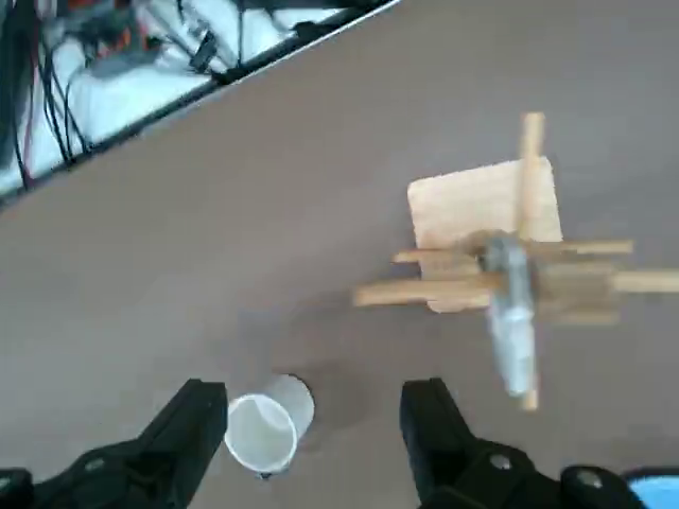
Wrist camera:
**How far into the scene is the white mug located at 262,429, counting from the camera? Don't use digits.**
fifty-four centimetres

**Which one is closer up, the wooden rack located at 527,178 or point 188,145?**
the wooden rack located at 527,178

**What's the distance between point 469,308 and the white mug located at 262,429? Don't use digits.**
thirty-one centimetres

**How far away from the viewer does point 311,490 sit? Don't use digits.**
fifty-seven centimetres

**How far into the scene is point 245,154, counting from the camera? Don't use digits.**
fifty-four centimetres

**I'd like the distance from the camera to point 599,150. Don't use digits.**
forty-five centimetres

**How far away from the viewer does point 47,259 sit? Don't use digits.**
sixty-four centimetres

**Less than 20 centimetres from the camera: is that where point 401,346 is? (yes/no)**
no

